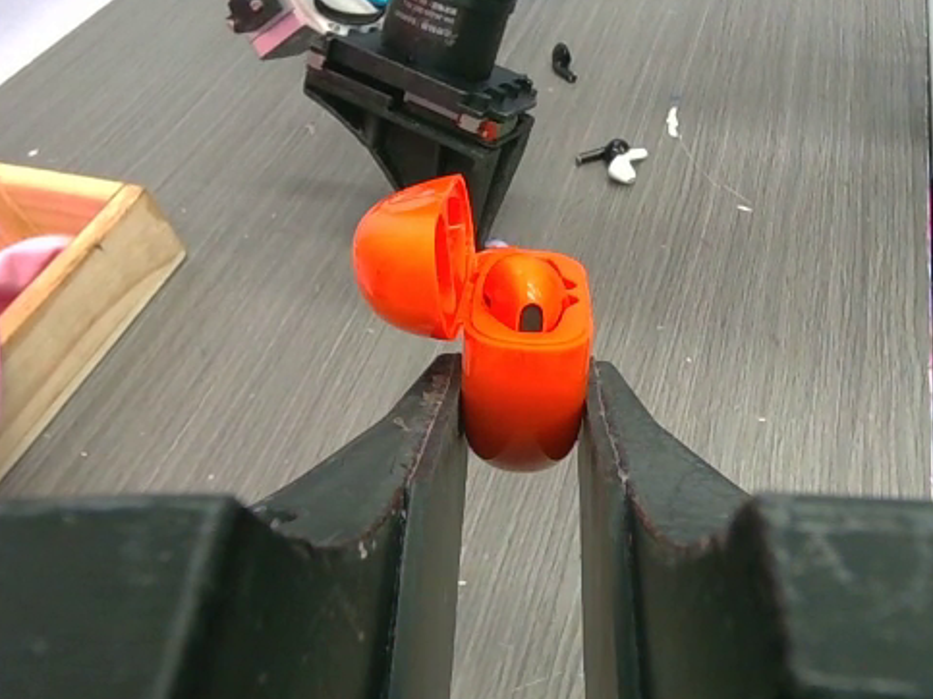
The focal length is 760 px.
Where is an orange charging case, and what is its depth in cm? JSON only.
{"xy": [516, 304], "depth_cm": 11.7}
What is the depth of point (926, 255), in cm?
38.5
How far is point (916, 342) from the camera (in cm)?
35.0
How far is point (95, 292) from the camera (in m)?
0.39
